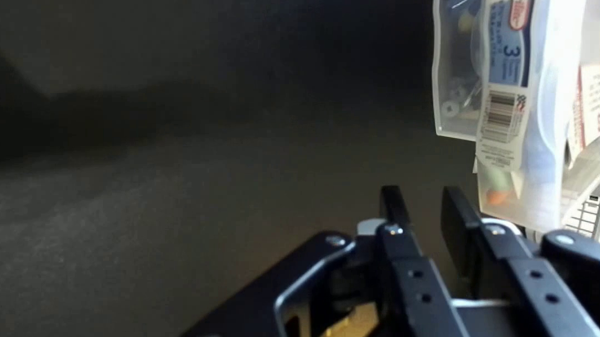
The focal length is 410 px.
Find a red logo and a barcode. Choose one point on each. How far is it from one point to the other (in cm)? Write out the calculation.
Red logo: pixel (519, 4), depth ≈ 18.0 cm
Barcode: pixel (499, 118), depth ≈ 19.9 cm
Difference across the image ≈ 4.7 cm
Depth difference = 19.9 − 18.0 = 1.9 cm
Distance = √(difference across the image² + depth difference²) = √(4.7² + 1.9²) = 5.1 cm
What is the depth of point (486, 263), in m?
0.13
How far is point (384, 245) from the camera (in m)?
0.12
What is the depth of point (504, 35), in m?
0.19
